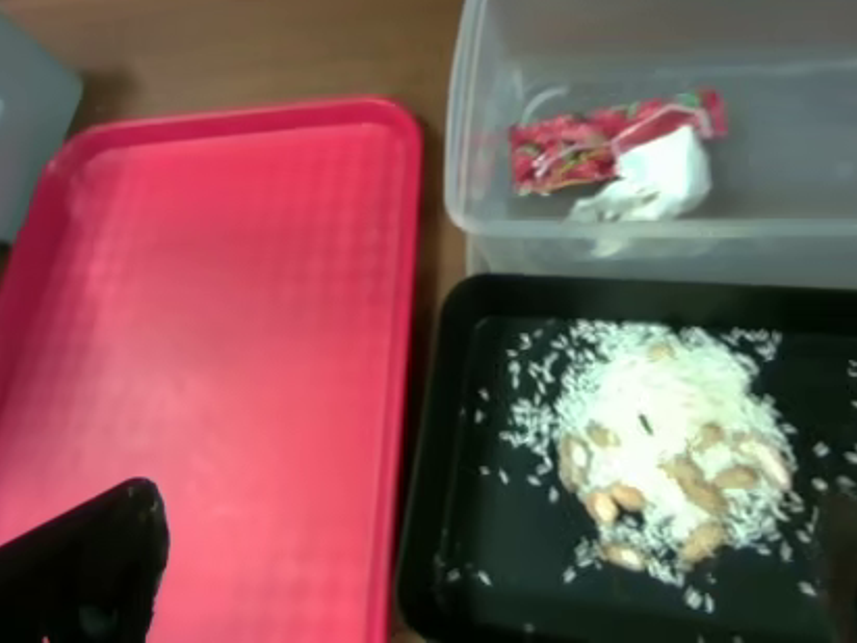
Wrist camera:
> What lateral offset separates the red wrapper near column 570, row 146 from the gripper's fingertips? Measure in cm.
4.9 cm right, approximately.
> What lateral offset separates the red tray near column 192, row 354 from the gripper's fingertips? Measure in cm.
19.1 cm left, approximately.
> What lateral offset separates the black tray near column 483, row 525 from the gripper's fingertips? Measure in cm.
0.4 cm left, approximately.
> How much approach distance remains between the fingertips and the red tray near column 192, row 354? Measure in cm.
It's 29.4 cm.
> How far does the TCP still need to travel forward to reach the level of the red wrapper near column 570, row 146? Measure in cm.
Something like 34.7 cm.
